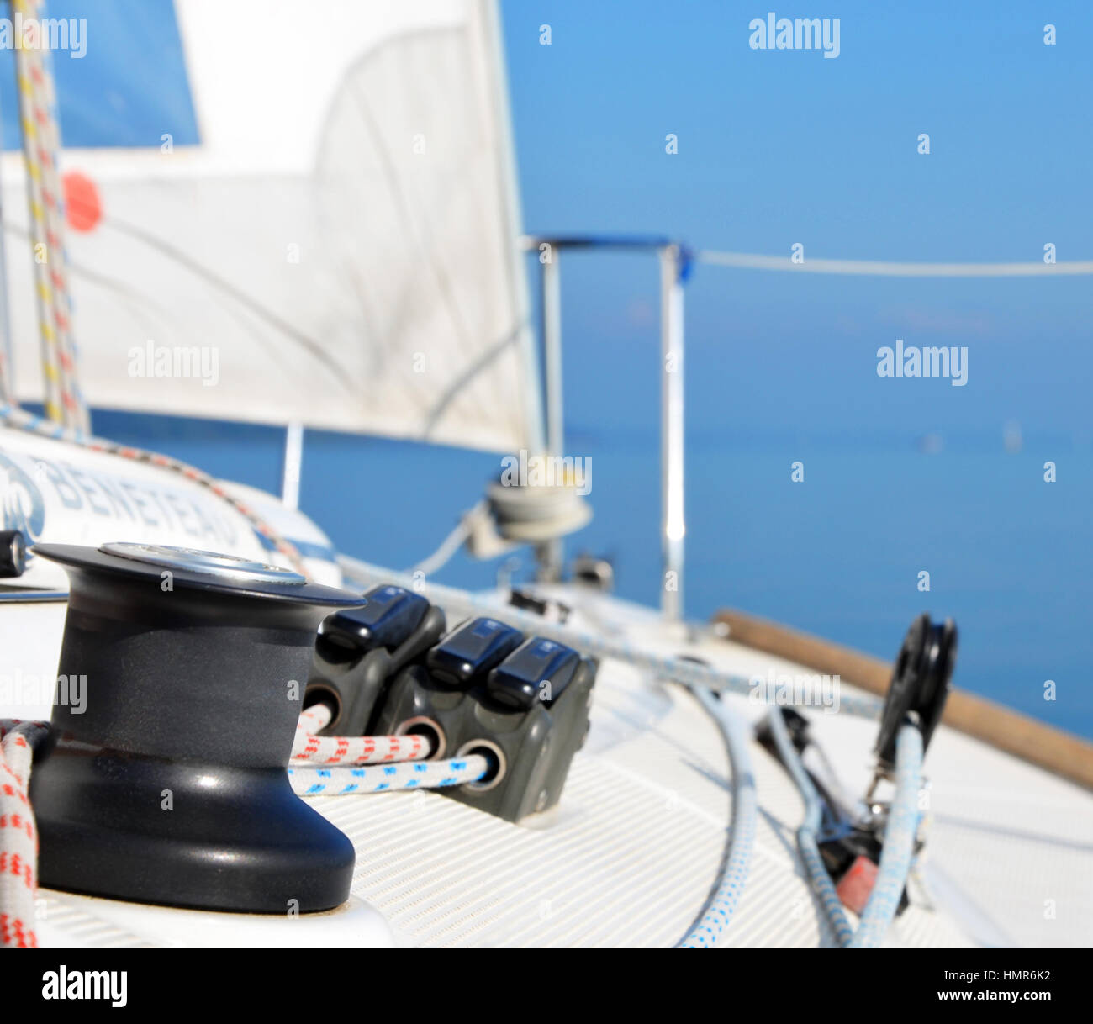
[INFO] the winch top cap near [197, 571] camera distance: 73.8 cm
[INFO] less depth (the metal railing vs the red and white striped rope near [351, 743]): the red and white striped rope
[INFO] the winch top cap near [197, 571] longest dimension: 13.8 cm
